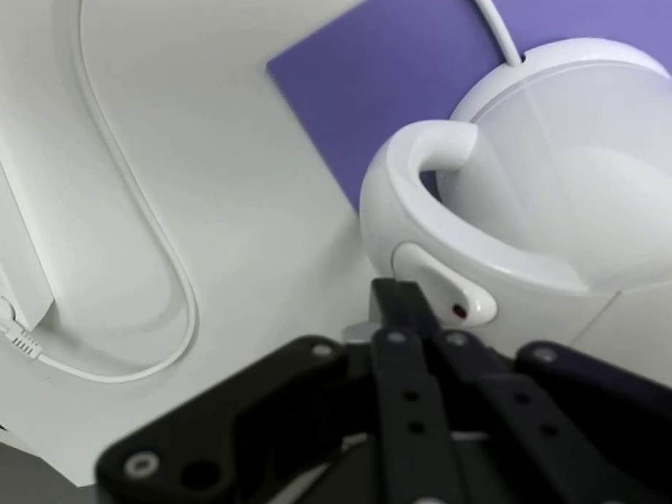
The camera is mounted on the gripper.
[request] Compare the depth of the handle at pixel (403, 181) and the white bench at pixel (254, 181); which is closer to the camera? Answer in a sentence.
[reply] That would be the handle.
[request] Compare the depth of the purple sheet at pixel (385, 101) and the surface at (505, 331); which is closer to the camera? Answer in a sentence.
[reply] That would be the surface at (505, 331).
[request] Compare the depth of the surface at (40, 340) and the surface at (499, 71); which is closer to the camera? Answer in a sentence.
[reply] That would be the surface at (499, 71).
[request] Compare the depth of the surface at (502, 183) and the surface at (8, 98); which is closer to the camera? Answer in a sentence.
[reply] That would be the surface at (502, 183).
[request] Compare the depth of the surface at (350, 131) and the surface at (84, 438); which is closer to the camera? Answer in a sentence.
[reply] That would be the surface at (350, 131).
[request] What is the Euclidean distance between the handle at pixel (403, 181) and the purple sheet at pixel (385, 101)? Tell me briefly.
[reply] Looks like 124mm.
